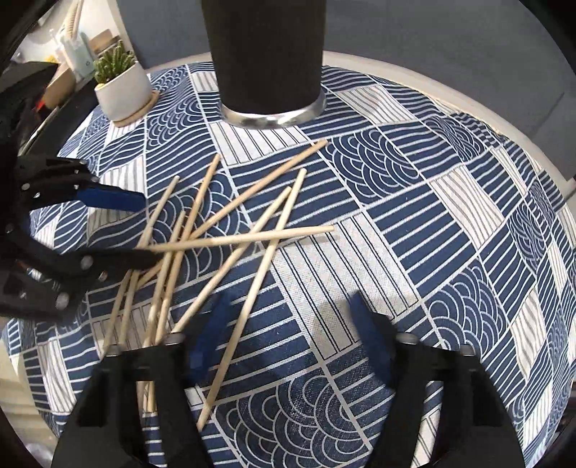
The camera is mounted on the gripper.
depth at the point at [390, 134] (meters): 0.184
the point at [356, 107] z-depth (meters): 0.204
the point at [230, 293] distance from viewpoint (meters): 0.127
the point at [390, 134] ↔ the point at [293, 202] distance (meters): 0.130
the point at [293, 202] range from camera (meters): 0.149
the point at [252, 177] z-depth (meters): 0.162
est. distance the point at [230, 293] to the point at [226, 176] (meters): 0.088
